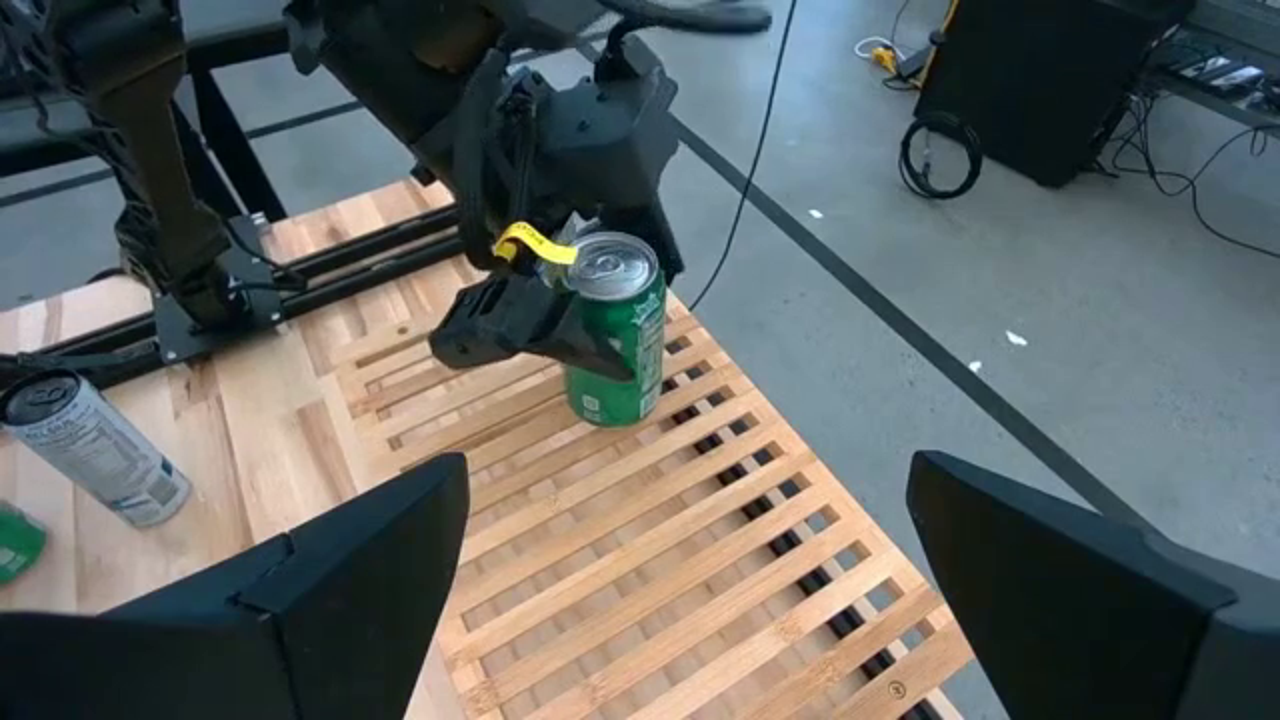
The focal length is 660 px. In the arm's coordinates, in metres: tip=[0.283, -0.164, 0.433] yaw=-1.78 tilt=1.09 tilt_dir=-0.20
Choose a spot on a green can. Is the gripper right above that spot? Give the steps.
Green can: pixel (615, 329)
Where the gripper would land: below the image
Error right in the image ≈ -0.026 m
Error up in the image ≈ 0.194 m
Image right, in the arm's axes = (cos(yaw), sin(yaw)) = (cos(-1.78), sin(-1.78)) = (-0.208, -0.978)
Image up, in the arm's axes = (-sin(yaw), cos(yaw)) = (0.978, -0.208)
Move = error right × image right + error up × image up = -0.026 × (-0.208, -0.978) + 0.194 × (0.978, -0.208) = (0.195, -0.015) m
Target = tip + move = (0.283, -0.164) + (0.195, -0.015) = (0.478, -0.179) m
Distance to move = √(0.195² + (-0.015)²) = 0.196 m
Lined up (within 0.02 m)? 0.196 ≥ 0.02, so no
